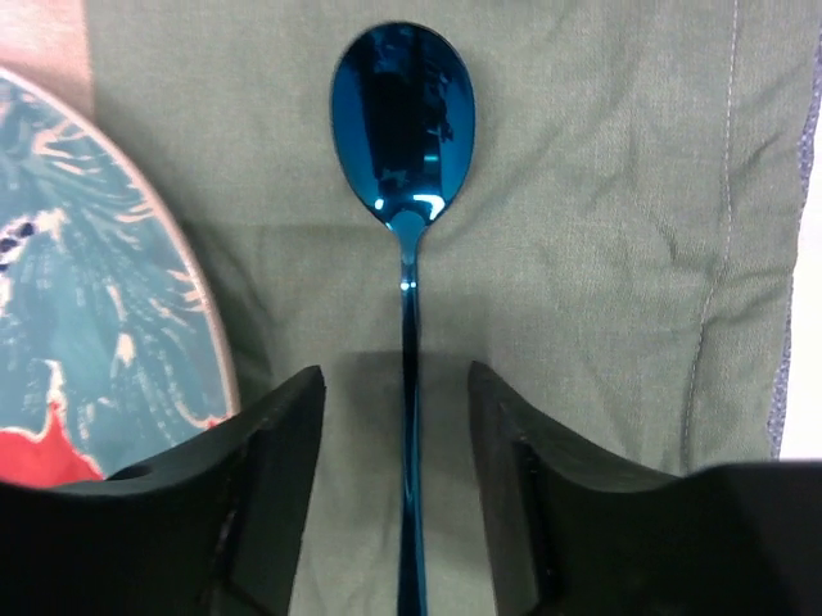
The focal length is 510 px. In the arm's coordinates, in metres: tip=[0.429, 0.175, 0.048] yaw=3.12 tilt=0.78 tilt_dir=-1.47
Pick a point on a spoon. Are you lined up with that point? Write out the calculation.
Spoon: pixel (403, 116)
Where the gripper would land if lowered straight down: (399, 371)
Error right in the picture: about 0.005 m
Error up in the picture: about 0.070 m
Picture right, in the arm's axes = (cos(yaw), sin(yaw)) = (cos(3.12), sin(3.12)) = (-1.000, 0.022)
Picture up, in the arm's axes = (-sin(yaw), cos(yaw)) = (-0.022, -1.000)
Move = error right * picture right + error up * picture up = 0.005 * (-1.000, 0.022) + 0.070 * (-0.022, -1.000) = (-0.007, -0.070) m
Goal = tip + move = (0.429, 0.175) + (-0.007, -0.070) = (0.422, 0.105) m
Distance to move = sqrt((-0.007)^2 + (-0.070)^2) = 0.070 m
Lined up (within 0.02 m)? 0.070 >= 0.02, so no
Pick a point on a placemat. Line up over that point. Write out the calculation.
Placemat: pixel (617, 257)
Where the gripper would land if lowered straight down: (399, 371)
Error right in the picture: about 0.063 m
Error up in the picture: about 0.033 m
Picture right, in the arm's axes = (cos(yaw), sin(yaw)) = (cos(3.12), sin(3.12)) = (-1.000, 0.022)
Picture up, in the arm's axes = (-sin(yaw), cos(yaw)) = (-0.022, -1.000)
Move = error right * picture right + error up * picture up = 0.063 * (-1.000, 0.022) + 0.033 * (-0.022, -1.000) = (-0.064, -0.032) m
Goal = tip + move = (0.429, 0.175) + (-0.064, -0.032) = (0.365, 0.143) m
Distance to move = sqrt((-0.064)^2 + (-0.032)^2) = 0.072 m
Lined up before the move (within 0.02 m)? 0.072 >= 0.02, so no
